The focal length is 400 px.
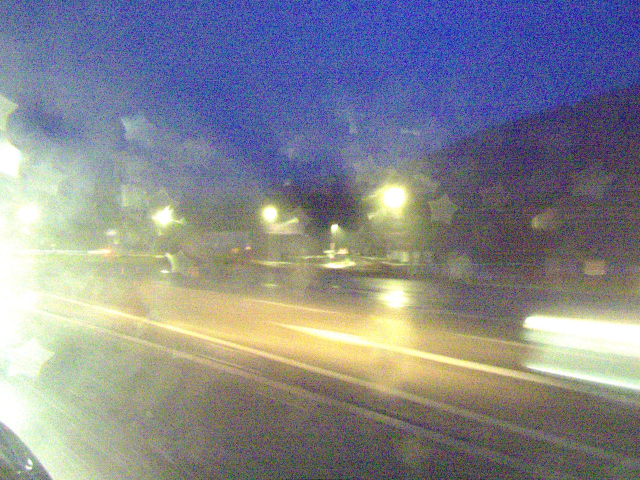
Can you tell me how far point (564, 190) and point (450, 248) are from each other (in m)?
47.4

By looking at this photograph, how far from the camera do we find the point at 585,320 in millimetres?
6805

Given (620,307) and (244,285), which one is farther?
(244,285)

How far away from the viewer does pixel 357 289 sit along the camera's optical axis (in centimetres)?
1177

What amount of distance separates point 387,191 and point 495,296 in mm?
52206

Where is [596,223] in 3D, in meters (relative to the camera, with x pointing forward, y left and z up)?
(73.10, -50.79, 2.97)

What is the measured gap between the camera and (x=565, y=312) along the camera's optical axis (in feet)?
25.0

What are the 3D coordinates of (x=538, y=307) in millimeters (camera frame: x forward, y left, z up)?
(8155, -4472, -1339)

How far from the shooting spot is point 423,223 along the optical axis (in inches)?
1679

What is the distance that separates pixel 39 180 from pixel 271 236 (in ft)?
59.0

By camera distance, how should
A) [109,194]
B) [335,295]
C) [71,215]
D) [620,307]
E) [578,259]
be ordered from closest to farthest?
1. [620,307]
2. [335,295]
3. [71,215]
4. [109,194]
5. [578,259]

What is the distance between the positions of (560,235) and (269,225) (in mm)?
68191

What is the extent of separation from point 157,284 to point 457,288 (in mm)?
10796

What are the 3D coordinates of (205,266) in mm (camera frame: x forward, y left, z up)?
(24743, 7094, -1580)

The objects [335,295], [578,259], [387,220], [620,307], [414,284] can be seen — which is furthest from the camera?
[578,259]

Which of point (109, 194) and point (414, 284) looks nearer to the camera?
point (414, 284)

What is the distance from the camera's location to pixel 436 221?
4125 centimetres

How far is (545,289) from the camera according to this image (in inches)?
420

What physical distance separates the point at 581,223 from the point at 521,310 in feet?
250

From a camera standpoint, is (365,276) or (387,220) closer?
(365,276)

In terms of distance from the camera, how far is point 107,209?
47994 millimetres

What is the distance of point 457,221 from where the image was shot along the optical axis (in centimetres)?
4334

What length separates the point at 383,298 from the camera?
32.3 feet
